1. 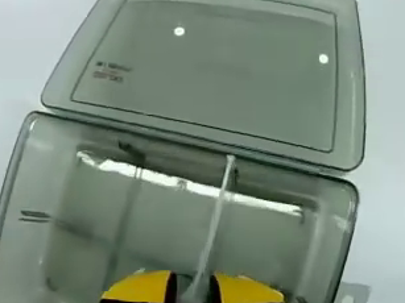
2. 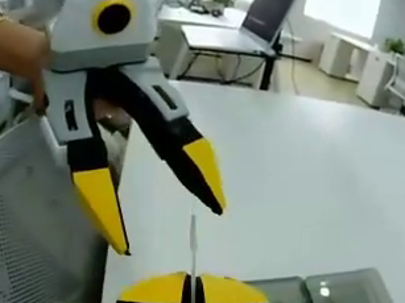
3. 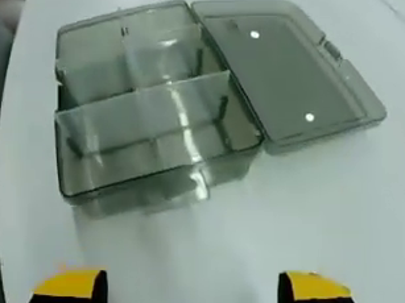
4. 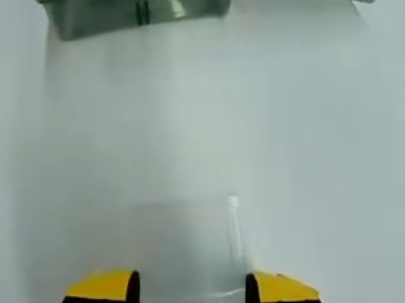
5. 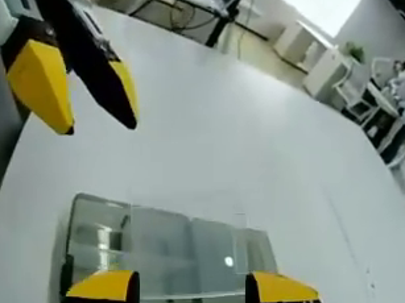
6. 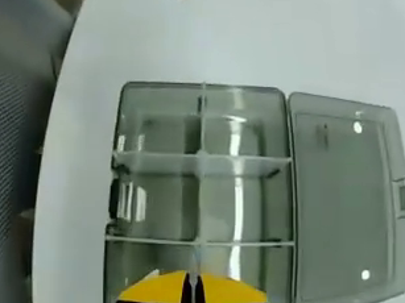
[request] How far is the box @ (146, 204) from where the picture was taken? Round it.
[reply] 8 inches
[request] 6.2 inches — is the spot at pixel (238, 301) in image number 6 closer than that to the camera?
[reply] yes
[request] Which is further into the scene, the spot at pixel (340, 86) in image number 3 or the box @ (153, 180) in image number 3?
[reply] the spot at pixel (340, 86) in image number 3
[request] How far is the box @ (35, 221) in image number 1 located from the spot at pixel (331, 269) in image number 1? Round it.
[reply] 6 inches
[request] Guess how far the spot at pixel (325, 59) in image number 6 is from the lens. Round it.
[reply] 10 inches
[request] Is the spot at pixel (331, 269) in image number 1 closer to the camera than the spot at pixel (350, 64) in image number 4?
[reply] yes
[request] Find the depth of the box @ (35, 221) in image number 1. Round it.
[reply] 5 inches
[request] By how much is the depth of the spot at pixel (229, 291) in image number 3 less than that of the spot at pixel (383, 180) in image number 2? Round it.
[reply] 13 inches
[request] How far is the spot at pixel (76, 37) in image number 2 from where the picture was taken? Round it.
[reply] 6 inches
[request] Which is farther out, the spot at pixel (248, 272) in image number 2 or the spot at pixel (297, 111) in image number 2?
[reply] the spot at pixel (297, 111) in image number 2
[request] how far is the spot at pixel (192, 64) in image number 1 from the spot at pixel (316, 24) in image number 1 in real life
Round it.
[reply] 3 inches
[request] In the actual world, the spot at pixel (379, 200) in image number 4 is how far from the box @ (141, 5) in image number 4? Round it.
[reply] 7 inches
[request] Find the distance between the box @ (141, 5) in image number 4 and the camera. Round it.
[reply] 5 inches
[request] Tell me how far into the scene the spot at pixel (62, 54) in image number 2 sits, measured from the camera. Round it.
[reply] 6 inches
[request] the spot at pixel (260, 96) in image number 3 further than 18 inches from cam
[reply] no
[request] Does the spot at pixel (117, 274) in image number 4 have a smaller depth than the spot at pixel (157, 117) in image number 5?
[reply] yes
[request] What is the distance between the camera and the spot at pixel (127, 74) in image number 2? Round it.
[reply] 8 inches
